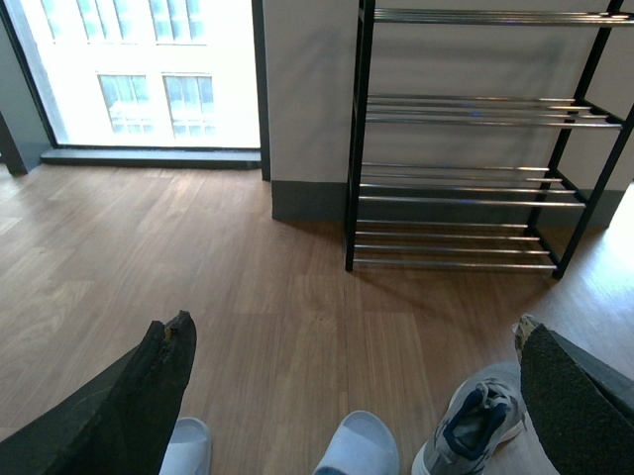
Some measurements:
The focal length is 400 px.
Input: From this vantage point, how far off is the point at (586, 250)?
Output: 1001 millimeters
Input: Need depth of the point at (336, 248) from the camera.
Output: 996 millimeters
Input: Camera distance of the point at (544, 286)?
Output: 881 millimeters
Input: Depth estimate for the point at (19, 15), please.
Output: 1377 millimeters
Input: Can you tell how far the point at (161, 157) is from the camera?
Output: 1520 millimeters
Input: Compare the point at (420, 433) with the point at (236, 230): which one is closer to the camera?
Output: The point at (420, 433)
